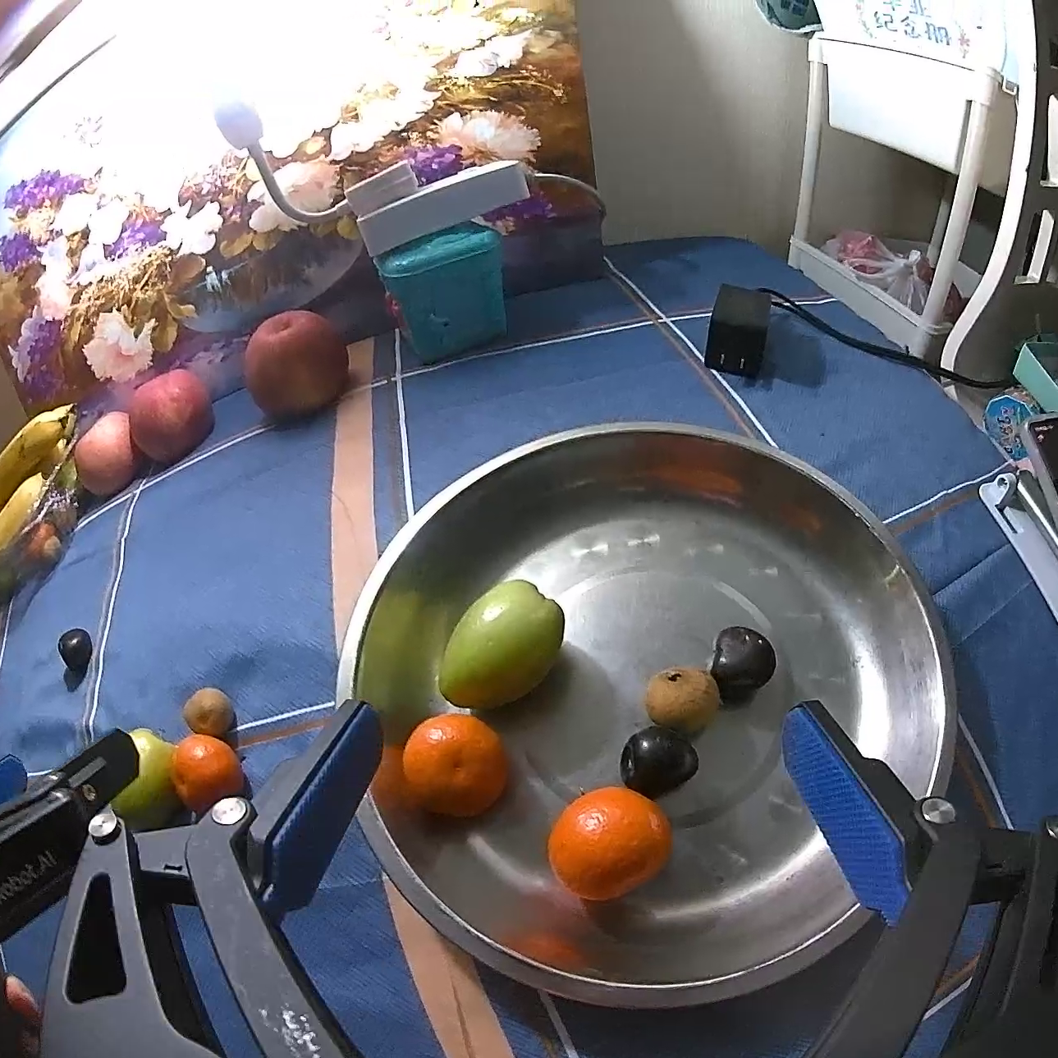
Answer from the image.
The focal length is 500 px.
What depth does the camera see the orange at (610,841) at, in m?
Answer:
About 0.131 m
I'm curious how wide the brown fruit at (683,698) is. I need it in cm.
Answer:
About 2.7 cm
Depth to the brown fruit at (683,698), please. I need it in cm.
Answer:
About 16.8 cm
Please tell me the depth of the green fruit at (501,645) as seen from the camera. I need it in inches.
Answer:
About 6.8 in
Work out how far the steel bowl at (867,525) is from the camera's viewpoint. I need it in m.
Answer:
About 0.193 m
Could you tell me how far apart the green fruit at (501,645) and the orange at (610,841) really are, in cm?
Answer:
About 7.6 cm
